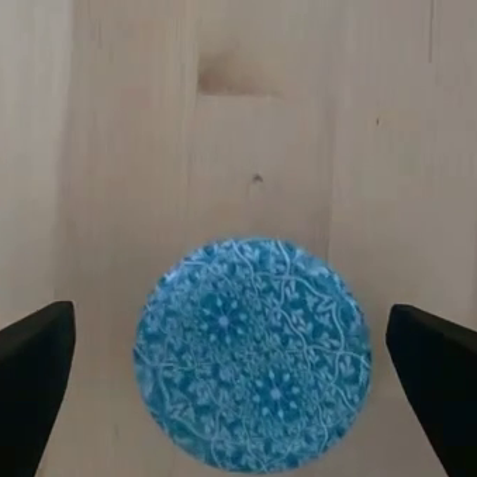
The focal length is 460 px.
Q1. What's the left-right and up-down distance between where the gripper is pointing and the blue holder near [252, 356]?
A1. 0.2 inches to the right; 0.4 inches down.

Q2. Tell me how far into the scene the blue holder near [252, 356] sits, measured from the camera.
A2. About 4.6 inches.

